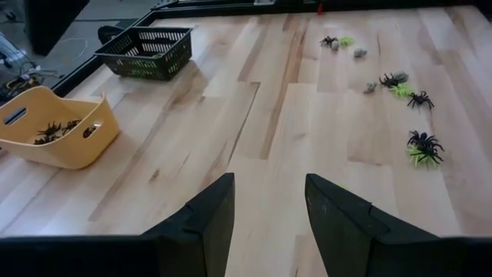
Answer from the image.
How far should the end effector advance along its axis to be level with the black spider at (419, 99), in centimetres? 22 cm
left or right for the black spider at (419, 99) Right
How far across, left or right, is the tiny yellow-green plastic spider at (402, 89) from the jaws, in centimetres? Right 20 cm
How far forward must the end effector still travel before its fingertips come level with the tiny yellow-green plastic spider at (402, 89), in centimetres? 24 cm
